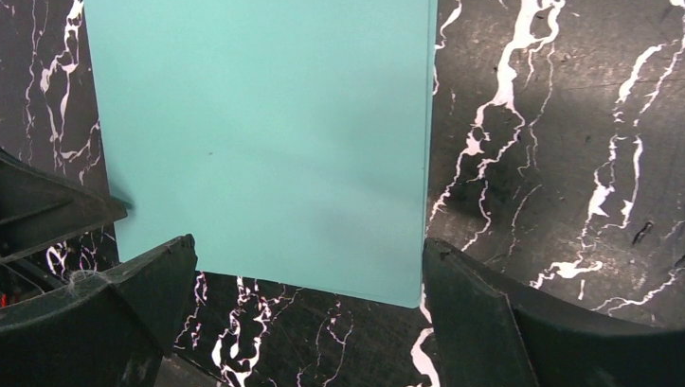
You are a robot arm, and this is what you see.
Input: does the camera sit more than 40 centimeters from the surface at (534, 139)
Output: no
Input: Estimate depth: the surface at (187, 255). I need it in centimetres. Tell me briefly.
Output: 13.7 centimeters or so.
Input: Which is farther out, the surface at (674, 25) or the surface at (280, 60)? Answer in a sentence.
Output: It would be the surface at (280, 60).
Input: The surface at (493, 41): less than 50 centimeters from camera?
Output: yes
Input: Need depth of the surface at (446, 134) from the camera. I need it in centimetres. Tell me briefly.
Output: Around 22.6 centimeters.
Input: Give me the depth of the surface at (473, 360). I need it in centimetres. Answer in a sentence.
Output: That's 9.9 centimeters.
